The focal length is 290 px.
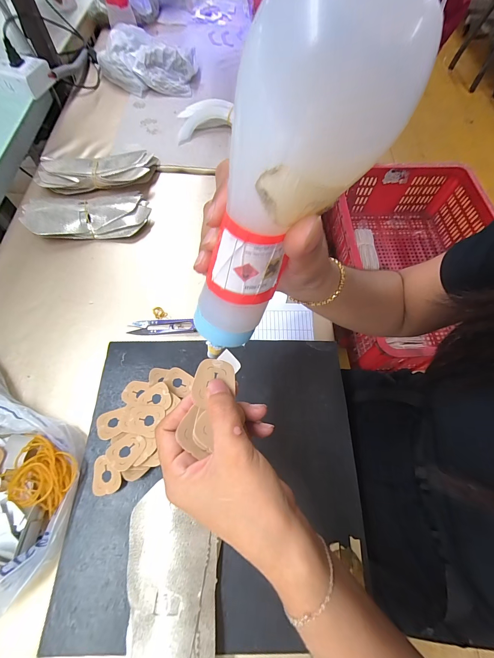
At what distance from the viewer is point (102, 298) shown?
431 millimetres

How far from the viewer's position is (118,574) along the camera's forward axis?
27.5 cm

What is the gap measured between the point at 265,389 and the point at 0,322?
38.7 centimetres

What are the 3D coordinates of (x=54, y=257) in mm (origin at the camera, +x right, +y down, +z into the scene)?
(-304, -112, 453)

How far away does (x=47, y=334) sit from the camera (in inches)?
15.84

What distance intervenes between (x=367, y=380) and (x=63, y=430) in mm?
438

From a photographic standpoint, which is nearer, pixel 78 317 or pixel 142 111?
pixel 78 317

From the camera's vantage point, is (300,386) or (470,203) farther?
(470,203)

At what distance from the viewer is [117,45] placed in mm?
622

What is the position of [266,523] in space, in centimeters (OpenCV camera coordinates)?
(1.1, 11.2, 16.5)

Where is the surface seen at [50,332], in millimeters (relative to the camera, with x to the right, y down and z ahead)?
(-276, 5, 404)

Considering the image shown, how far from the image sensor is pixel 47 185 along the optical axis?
0.493 meters

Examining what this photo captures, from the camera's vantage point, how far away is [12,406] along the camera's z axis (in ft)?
1.035

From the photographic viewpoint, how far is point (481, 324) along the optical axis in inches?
8.41

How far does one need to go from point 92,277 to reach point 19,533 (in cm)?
32.6

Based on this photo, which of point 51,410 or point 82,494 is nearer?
point 82,494

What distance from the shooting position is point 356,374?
1.795 feet

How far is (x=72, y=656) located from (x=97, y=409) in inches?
8.33

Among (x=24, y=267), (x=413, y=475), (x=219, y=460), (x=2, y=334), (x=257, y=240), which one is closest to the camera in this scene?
(x=257, y=240)

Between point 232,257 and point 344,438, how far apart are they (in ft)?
0.934

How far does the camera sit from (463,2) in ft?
2.035

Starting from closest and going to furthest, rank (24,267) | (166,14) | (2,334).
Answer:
(2,334), (24,267), (166,14)

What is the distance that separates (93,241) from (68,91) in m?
0.419
